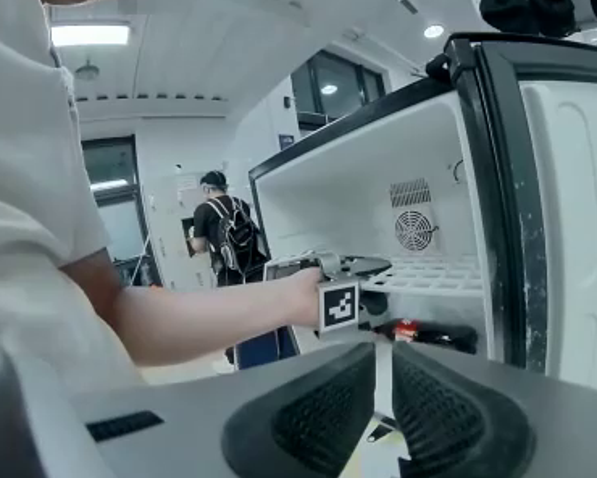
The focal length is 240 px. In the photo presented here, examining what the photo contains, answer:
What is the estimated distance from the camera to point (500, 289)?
12.1 cm

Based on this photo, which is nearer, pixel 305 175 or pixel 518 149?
pixel 518 149

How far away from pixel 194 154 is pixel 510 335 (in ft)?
11.425

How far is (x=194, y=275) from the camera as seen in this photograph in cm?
260.8

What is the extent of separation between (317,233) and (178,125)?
323.9 centimetres

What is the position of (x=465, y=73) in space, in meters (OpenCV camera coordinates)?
(0.095, -0.104, 0.106)

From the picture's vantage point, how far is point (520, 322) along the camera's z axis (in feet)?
0.370

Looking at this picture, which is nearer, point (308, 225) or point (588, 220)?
point (588, 220)

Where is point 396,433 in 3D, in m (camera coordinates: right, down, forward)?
(0.136, 0.327, 0.322)

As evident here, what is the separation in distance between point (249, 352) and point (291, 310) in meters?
0.628

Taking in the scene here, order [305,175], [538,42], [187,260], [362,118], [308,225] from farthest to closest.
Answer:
[187,260] → [308,225] → [305,175] → [362,118] → [538,42]

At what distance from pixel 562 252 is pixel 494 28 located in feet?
2.618

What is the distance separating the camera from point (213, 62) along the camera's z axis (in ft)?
7.409

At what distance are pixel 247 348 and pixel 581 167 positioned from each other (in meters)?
0.909

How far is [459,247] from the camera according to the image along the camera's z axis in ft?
1.170

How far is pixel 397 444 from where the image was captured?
30.1 cm

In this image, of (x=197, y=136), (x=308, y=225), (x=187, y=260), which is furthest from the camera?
(x=197, y=136)

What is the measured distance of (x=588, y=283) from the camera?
101mm

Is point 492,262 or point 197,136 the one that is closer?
point 492,262

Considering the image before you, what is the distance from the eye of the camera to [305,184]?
1.565 feet

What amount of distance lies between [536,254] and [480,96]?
0.107 m

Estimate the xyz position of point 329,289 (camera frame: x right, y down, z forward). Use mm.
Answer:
(31, 54, 255)

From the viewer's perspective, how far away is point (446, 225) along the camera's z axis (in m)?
0.367
